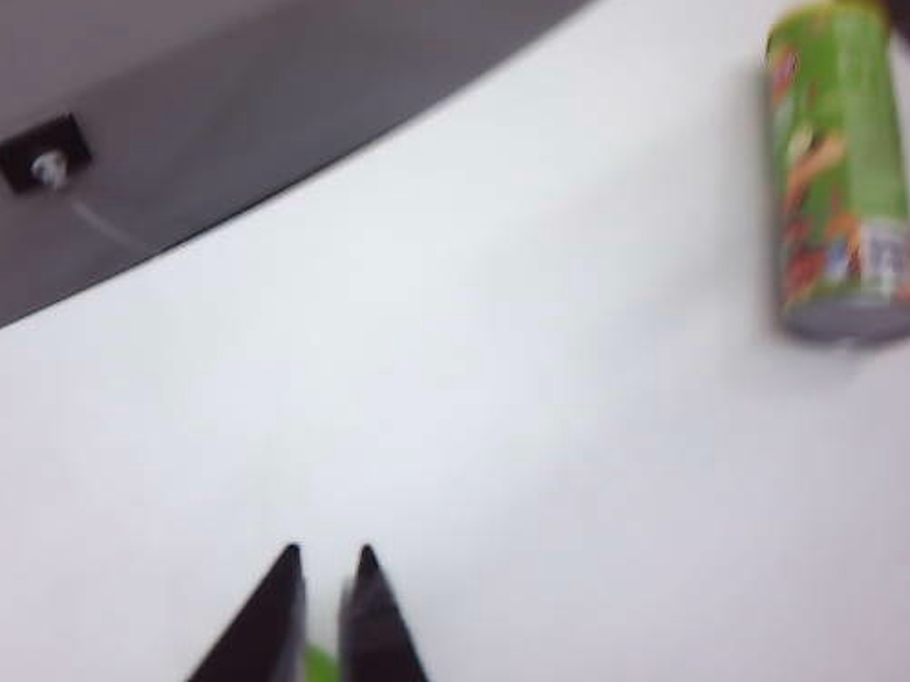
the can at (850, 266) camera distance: 41.9 centimeters
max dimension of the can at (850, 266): 20.6 centimeters
